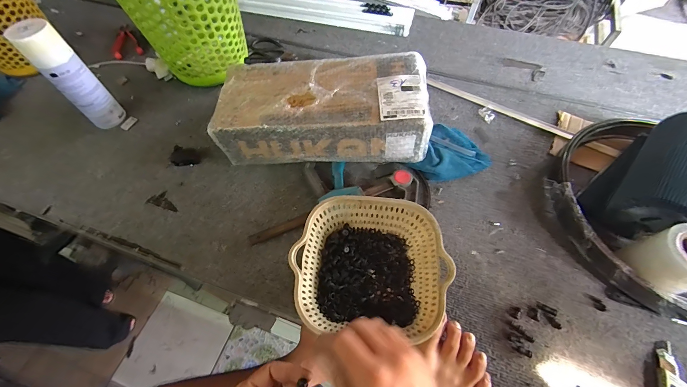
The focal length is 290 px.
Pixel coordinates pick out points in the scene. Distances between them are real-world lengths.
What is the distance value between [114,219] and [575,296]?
0.795 m

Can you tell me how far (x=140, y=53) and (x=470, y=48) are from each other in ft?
2.913

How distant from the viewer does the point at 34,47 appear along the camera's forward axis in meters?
0.486

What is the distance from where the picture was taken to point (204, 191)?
563mm

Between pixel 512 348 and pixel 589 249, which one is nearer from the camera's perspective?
pixel 512 348

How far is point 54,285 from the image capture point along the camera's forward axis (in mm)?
1227

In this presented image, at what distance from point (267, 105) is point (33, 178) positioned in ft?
1.725

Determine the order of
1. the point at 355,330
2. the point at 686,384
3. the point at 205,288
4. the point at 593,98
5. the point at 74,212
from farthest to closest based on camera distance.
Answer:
the point at 205,288, the point at 593,98, the point at 74,212, the point at 686,384, the point at 355,330

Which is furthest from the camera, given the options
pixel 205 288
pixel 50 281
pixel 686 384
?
pixel 205 288

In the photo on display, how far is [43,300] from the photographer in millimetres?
1235

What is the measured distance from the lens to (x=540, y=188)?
1.809ft

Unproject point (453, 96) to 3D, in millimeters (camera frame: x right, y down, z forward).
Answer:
(256, -227, 687)

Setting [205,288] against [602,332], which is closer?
[602,332]

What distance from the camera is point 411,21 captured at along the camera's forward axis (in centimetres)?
81.3

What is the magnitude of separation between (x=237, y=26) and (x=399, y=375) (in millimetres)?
721

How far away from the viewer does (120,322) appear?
1.452 metres

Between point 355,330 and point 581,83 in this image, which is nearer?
point 355,330

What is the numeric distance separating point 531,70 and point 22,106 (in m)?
1.261

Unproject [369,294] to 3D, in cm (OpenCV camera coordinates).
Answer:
(3.9, 15.3, 44.4)

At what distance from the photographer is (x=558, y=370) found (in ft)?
1.323

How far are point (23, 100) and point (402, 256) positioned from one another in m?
0.980

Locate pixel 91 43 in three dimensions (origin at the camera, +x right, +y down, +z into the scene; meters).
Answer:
(-0.715, -0.428, 0.835)

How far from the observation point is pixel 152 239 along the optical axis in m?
0.513
